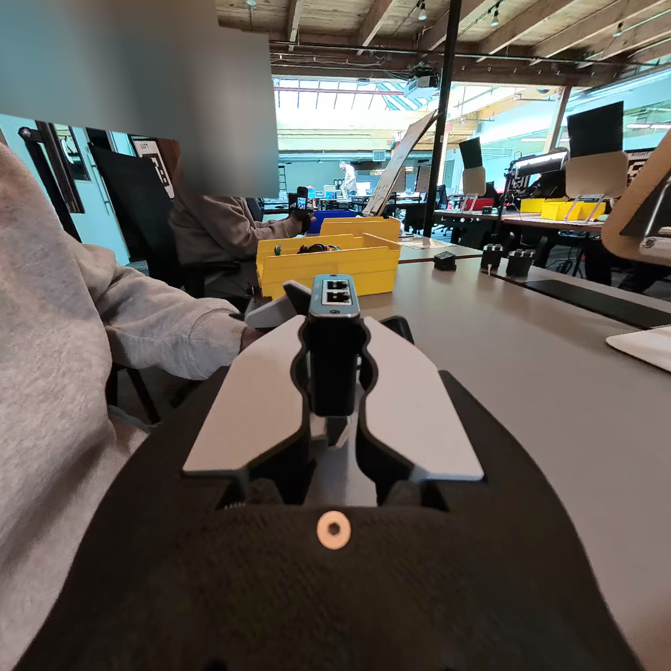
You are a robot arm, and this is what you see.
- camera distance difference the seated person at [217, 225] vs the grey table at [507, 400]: 69 cm
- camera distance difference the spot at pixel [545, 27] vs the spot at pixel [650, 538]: 464 cm
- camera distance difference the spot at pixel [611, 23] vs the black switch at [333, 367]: 415 cm
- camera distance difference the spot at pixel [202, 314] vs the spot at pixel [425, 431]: 25 cm
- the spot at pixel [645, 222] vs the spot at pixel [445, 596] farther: the spot at pixel [645, 222]
